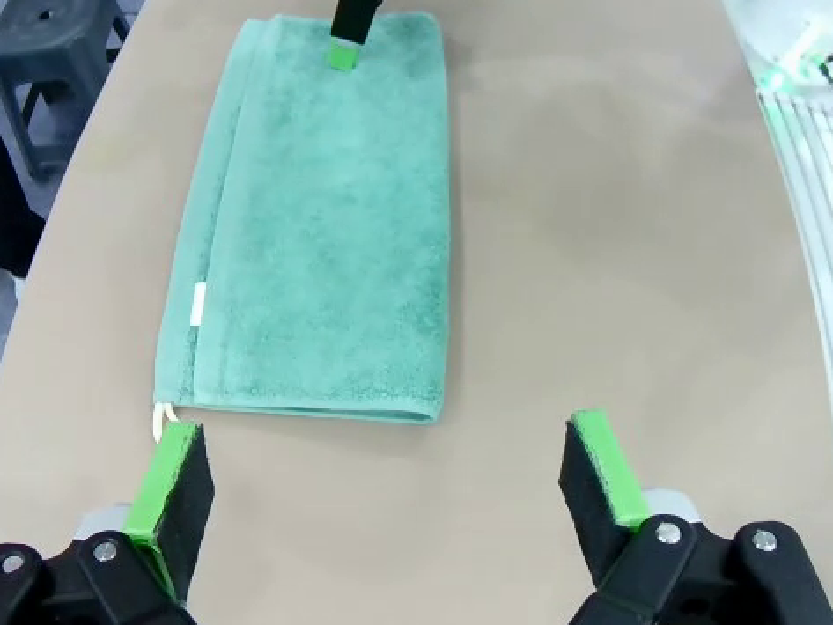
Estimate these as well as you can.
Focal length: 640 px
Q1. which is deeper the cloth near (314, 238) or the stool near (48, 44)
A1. the stool

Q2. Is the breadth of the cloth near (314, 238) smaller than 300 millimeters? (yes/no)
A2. yes

